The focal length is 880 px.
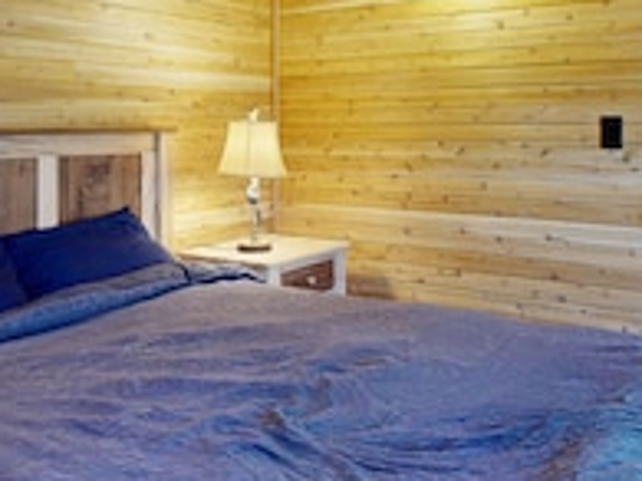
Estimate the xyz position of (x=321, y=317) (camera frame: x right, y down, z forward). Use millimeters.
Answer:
(-2, 202, 2552)

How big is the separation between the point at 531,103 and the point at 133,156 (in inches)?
63.7

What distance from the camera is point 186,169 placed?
3.85 meters

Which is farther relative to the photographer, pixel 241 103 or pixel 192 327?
pixel 241 103

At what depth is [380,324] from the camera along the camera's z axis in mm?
2487

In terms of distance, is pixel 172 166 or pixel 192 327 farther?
pixel 172 166

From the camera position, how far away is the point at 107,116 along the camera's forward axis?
3.43 meters

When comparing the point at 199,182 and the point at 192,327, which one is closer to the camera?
the point at 192,327

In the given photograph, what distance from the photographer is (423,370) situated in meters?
2.08

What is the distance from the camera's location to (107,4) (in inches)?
132

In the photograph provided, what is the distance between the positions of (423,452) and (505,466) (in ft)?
0.48

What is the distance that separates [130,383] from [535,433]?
0.85m

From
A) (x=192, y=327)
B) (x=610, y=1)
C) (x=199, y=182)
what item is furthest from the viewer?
(x=199, y=182)

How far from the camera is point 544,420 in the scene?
5.69ft

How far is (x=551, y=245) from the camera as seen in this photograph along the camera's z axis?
11.8 feet

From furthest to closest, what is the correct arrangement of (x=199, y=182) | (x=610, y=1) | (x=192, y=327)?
(x=199, y=182)
(x=610, y=1)
(x=192, y=327)

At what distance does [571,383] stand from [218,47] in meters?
2.51

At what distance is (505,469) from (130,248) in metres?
1.87

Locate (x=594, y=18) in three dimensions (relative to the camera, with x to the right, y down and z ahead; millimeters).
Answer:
(1068, -881, 3376)

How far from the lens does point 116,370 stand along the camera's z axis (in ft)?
6.75

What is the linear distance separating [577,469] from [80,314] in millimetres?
1539

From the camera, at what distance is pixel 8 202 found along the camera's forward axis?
298 cm

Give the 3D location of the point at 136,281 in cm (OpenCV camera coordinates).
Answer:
(-60, 12, 288)
